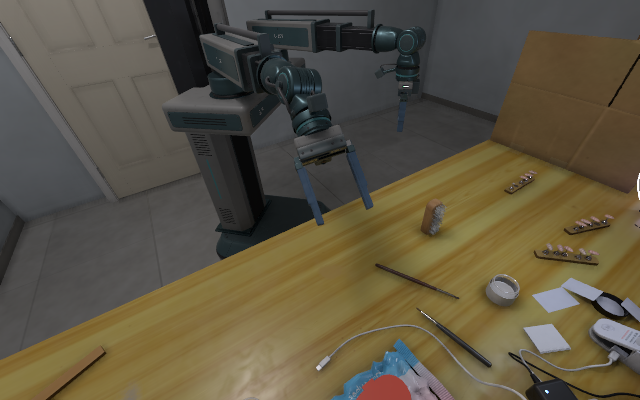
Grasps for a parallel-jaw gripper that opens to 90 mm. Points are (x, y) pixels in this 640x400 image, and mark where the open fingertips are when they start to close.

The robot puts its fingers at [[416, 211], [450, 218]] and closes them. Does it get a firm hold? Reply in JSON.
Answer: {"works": true}

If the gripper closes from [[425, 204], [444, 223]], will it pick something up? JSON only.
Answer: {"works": true}

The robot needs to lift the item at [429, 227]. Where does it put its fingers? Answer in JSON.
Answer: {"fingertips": [[420, 210], [446, 217]]}

